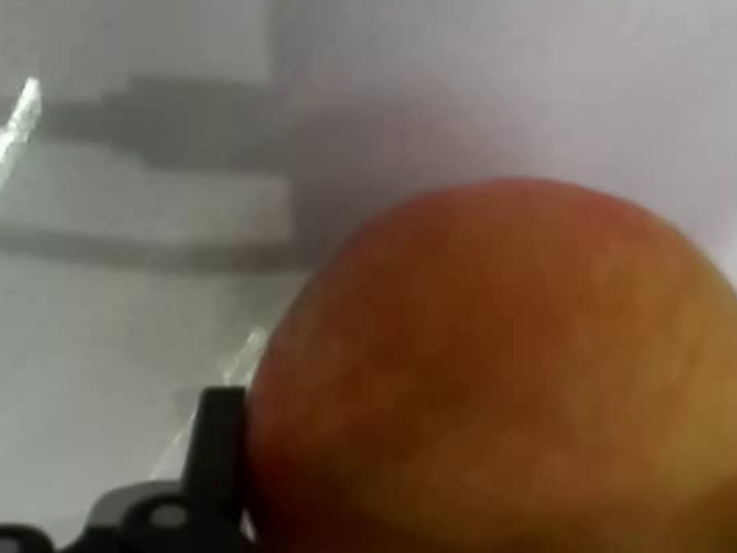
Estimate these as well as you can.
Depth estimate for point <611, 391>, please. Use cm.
Approximately 12.0 cm.

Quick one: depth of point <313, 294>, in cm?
Approximately 13.8 cm.

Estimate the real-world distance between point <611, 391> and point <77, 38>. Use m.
Around 0.095 m, point to point.

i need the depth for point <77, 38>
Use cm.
15.3 cm.

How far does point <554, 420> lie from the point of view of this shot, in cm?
It's roughly 11.8 cm from the lens.

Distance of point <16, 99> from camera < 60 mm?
No

